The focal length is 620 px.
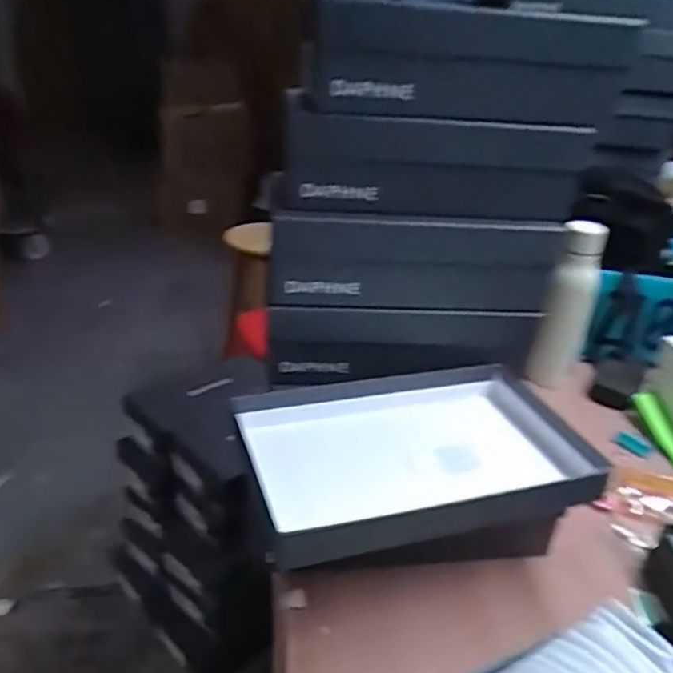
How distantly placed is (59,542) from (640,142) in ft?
4.696

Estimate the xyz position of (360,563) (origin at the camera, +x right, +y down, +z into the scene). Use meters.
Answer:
(0.022, 0.210, 0.572)

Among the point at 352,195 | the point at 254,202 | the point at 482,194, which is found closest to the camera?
the point at 352,195

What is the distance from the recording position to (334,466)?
25.94 inches

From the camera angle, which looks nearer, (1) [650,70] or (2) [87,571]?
(1) [650,70]

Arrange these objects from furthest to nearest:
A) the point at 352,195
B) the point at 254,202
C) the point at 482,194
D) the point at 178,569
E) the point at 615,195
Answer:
the point at 254,202 > the point at 178,569 > the point at 615,195 > the point at 482,194 > the point at 352,195

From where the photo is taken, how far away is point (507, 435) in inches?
26.89

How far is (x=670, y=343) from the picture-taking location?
2.735 feet

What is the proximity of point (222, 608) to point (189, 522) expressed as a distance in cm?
20.6

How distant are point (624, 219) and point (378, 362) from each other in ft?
1.680

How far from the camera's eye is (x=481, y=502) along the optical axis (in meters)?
0.493

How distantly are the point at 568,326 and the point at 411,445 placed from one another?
35.5cm

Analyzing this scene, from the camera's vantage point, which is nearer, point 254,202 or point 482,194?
point 482,194

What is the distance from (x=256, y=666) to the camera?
3.650 ft

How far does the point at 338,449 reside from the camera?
65.3 centimetres

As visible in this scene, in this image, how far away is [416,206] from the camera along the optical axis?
0.670 meters

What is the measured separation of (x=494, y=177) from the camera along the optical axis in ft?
2.270

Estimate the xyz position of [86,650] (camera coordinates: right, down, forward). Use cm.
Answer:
(-48.5, 60.9, 119.2)

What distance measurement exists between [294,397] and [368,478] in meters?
0.134

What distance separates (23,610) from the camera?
1247 millimetres

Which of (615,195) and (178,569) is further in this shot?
(178,569)

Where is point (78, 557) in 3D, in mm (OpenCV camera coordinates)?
(-556, 477, 1329)

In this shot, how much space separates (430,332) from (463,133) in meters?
0.207
